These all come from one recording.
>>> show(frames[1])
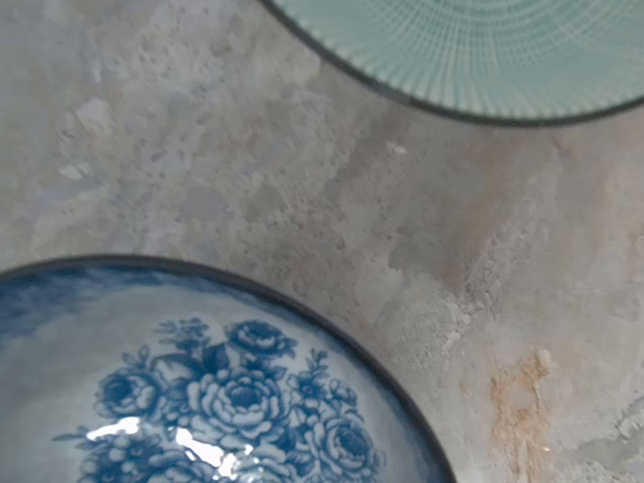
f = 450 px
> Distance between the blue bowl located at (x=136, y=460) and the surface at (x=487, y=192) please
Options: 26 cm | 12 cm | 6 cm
12 cm
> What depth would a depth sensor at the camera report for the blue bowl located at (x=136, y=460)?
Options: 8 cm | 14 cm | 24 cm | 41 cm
14 cm
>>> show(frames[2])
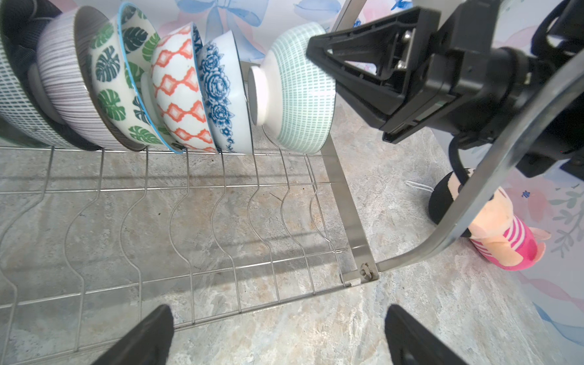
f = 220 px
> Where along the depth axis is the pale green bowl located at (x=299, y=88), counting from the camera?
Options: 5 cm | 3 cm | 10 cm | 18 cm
18 cm
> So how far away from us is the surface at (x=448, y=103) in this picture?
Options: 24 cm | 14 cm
14 cm
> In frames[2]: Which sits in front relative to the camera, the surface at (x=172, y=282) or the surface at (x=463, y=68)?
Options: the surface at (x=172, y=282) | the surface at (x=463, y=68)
the surface at (x=463, y=68)
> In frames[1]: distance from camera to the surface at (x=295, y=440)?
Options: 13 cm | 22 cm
13 cm
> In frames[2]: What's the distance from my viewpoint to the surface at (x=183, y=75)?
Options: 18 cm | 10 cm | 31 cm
18 cm
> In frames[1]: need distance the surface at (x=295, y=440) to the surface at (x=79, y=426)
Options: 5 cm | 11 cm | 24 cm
5 cm
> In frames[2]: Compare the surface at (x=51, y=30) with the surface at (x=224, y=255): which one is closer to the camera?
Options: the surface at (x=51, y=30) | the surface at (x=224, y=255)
the surface at (x=51, y=30)
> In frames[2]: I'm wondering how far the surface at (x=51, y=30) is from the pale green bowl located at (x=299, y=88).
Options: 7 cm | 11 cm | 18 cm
18 cm
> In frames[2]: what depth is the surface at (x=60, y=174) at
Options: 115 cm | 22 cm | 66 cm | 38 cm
22 cm
